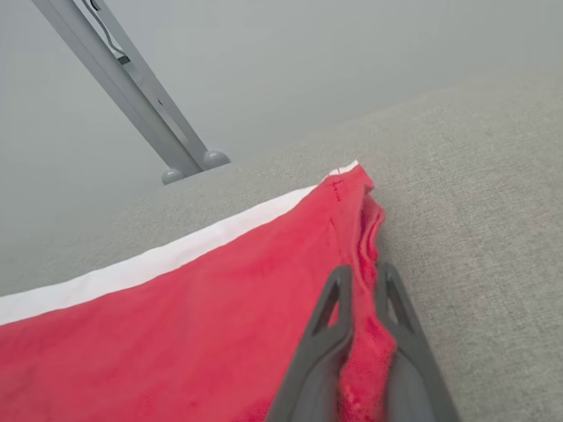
<question>Estimate, in the real 3D scene, the distance from the spot at pixel column 541, row 66 to the spot at pixel column 418, row 113. [inches]</question>
<answer>3.5</answer>
<question>Of the spot at pixel column 95, row 348 and the spot at pixel column 541, row 66, which lies nearer to the camera?</question>
<answer>spot at pixel column 95, row 348</answer>
<question>How far is the spot at pixel column 336, row 166 from the spot at pixel column 199, row 12, in inches?</question>
<answer>15.8</answer>
<question>The spot at pixel column 136, row 274 is how far from the spot at pixel column 261, row 172, in inches?</question>
<answer>4.2</answer>
<question>Say the depth of the spot at pixel column 199, row 12. [inches]</question>
<answer>21.7</answer>
<question>Tell me how far into the scene the spot at pixel column 418, row 113 sits, measured from the camera. [inches]</question>
<answer>10.4</answer>
<question>Of the two, the spot at pixel column 136, row 274 and the spot at pixel column 261, row 172, which one is farther back?</question>
<answer>spot at pixel column 261, row 172</answer>
